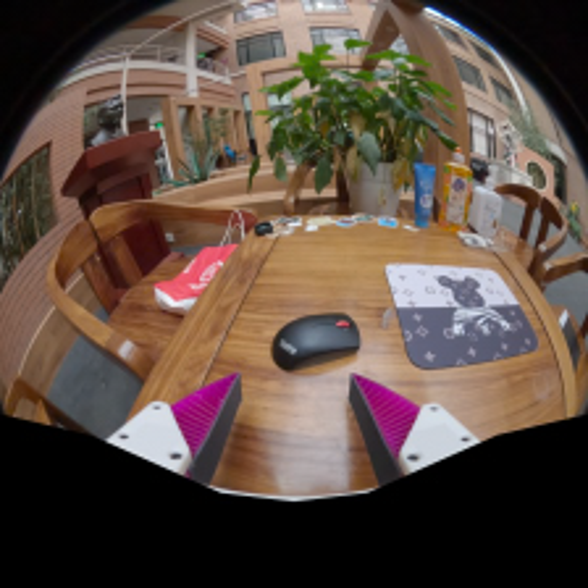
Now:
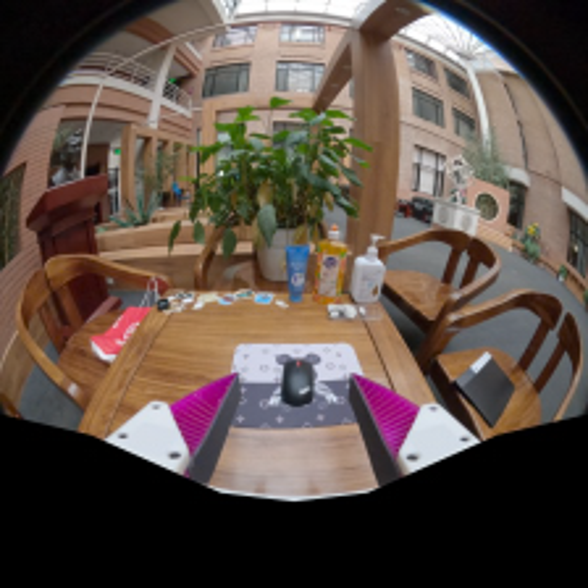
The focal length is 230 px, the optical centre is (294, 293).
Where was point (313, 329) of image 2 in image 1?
[456, 254]
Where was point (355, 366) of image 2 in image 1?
[508, 293]
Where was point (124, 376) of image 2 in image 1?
[221, 316]
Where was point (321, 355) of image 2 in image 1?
[477, 279]
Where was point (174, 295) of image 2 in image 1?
[275, 220]
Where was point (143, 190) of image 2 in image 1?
[193, 154]
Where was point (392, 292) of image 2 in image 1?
hidden
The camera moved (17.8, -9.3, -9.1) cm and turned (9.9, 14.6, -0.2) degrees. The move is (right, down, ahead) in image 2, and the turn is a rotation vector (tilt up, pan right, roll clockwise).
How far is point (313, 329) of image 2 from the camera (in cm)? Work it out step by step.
In image 1: (456, 254)
Lens distortion: too large to triangulate
Estimated depth ~ 54.8 cm
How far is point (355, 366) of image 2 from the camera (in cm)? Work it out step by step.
In image 1: (508, 293)
Lens distortion: too large to triangulate
Estimated depth ~ 43.8 cm
